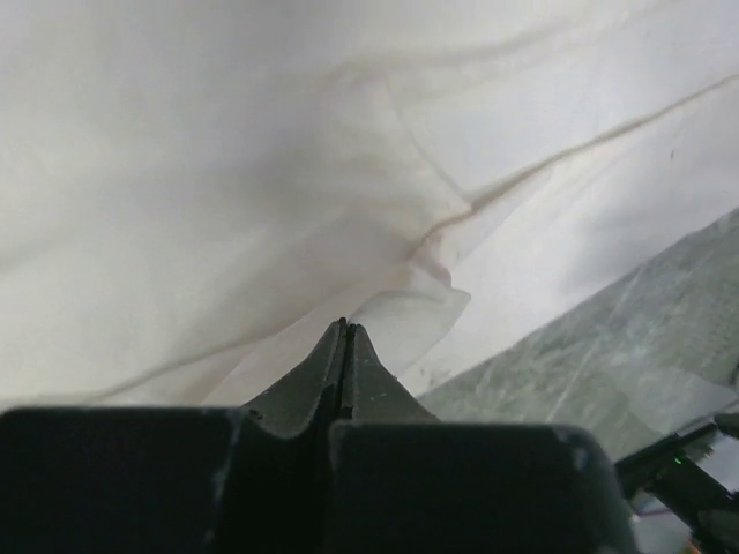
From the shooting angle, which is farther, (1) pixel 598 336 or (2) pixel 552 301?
(1) pixel 598 336

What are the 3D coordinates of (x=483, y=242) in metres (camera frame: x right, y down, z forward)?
(0.062, -0.020, 0.242)

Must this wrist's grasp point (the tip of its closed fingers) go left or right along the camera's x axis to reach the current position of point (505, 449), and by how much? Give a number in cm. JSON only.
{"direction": "right", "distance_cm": 1.6}

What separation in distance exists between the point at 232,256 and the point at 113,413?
0.541 ft

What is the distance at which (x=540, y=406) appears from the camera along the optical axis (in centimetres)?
37.2

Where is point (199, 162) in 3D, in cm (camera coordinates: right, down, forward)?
(-6.4, -4.5, 17.1)

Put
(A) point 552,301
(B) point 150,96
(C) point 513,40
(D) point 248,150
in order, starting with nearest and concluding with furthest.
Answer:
(B) point 150,96 → (D) point 248,150 → (C) point 513,40 → (A) point 552,301

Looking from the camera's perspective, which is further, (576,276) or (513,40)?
(576,276)

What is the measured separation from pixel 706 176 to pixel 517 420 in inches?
8.92

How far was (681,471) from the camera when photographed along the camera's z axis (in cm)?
53.4

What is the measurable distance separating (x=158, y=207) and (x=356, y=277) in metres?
0.092

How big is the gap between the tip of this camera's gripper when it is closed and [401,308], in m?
0.088

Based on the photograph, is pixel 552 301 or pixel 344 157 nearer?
pixel 344 157

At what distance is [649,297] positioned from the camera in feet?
1.201

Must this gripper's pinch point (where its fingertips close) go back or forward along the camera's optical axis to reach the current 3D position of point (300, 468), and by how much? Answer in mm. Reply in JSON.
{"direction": "back", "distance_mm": 100}

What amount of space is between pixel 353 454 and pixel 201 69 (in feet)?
0.534

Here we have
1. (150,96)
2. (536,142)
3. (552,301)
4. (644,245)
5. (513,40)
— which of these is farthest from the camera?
(644,245)

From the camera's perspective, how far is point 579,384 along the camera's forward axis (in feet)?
1.254

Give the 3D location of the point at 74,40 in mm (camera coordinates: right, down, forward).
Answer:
(-91, -75, 139)

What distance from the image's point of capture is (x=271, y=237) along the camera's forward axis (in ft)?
0.647

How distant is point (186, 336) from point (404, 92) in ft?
0.455

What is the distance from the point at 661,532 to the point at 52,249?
856mm

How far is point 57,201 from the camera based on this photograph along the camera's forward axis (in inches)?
6.16

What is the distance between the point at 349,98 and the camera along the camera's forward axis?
18.3cm

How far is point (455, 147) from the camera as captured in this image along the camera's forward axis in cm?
21.1

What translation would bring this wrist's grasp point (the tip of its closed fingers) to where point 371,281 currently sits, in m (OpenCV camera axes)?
(0.008, -0.017, 0.072)

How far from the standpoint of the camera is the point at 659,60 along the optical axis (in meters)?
0.244
